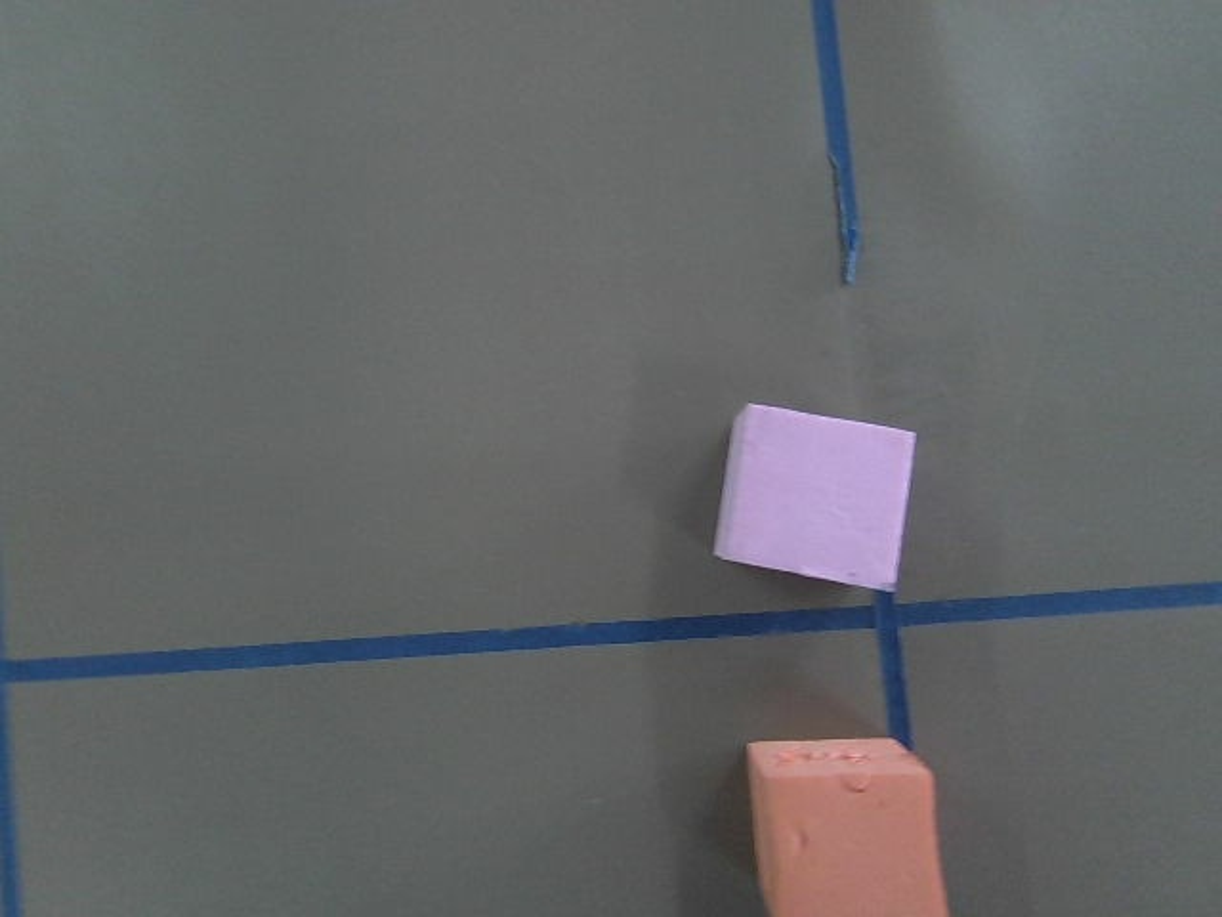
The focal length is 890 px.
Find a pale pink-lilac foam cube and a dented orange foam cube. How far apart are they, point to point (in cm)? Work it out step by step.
Pale pink-lilac foam cube: at (816, 486), depth ≈ 32.9 cm
Dented orange foam cube: at (842, 807), depth ≈ 31.0 cm
Difference across the image ≈ 11.2 cm
Depth difference = 32.9 − 31.0 = 1.9 cm
Distance = √(difference across the image² + depth difference²) = √(11.2² + 1.9²) = 11.4 cm
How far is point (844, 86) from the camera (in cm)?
39.8
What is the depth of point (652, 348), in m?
0.40
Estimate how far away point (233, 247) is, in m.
0.41
